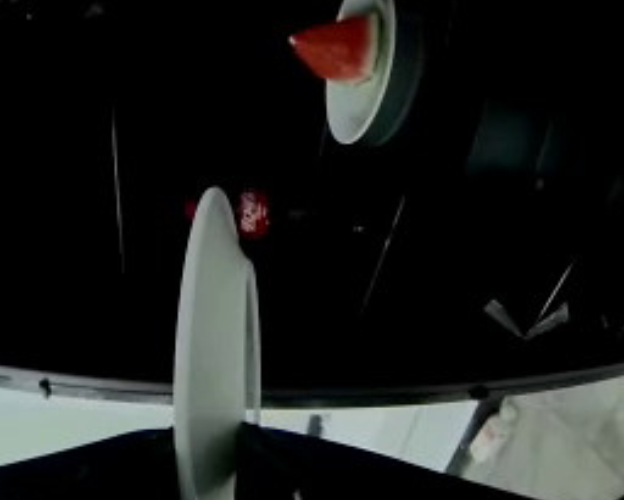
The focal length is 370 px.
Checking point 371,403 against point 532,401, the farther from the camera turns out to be point 532,401.
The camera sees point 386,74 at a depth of 26 cm.
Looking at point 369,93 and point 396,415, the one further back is point 396,415.
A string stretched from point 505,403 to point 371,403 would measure 83 cm.
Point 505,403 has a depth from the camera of 94 cm.
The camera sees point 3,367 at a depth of 22 cm.
